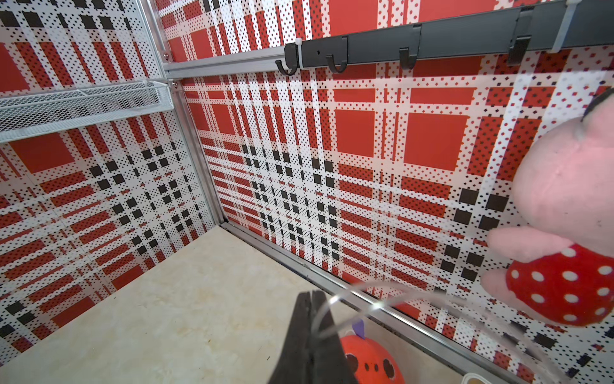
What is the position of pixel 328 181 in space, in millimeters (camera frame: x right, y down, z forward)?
(40, -14, 443)

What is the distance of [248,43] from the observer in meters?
0.395

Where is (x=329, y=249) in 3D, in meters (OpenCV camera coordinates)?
(0.053, 0.143, 0.548)

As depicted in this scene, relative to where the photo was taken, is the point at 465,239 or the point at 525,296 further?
the point at 465,239

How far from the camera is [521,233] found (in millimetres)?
195

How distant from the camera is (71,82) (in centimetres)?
45.3

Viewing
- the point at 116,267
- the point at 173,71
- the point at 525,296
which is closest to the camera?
the point at 525,296

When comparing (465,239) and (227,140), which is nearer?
(465,239)

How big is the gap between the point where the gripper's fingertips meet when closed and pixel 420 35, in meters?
0.254

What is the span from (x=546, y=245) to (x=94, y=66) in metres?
0.799

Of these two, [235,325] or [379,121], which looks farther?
[235,325]

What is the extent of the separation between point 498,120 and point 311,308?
11.33 inches

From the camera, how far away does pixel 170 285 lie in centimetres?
55.5

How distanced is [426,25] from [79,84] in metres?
0.665

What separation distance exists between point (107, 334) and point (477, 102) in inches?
30.15

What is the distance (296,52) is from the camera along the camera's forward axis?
0.997ft

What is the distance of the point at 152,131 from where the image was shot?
1.931 ft

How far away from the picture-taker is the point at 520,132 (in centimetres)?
23.6

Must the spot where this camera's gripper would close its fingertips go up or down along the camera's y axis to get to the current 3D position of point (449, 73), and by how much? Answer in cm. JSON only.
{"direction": "up", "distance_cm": 17.5}

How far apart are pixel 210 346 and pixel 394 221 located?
16.64 inches

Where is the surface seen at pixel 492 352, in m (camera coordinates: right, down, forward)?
(0.325, 0.271, 0.380)

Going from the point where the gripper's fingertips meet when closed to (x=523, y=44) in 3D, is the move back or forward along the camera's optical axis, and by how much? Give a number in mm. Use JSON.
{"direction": "forward", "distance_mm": 61}

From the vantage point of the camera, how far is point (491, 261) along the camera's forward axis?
0.321 m

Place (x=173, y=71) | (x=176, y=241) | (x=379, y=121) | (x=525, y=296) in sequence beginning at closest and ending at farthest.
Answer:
(x=525, y=296), (x=379, y=121), (x=173, y=71), (x=176, y=241)

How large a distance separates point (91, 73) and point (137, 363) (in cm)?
57.3

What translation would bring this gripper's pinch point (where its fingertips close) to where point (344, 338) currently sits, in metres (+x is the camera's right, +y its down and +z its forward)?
(0.055, 0.171, 0.245)

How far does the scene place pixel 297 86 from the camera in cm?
37.9
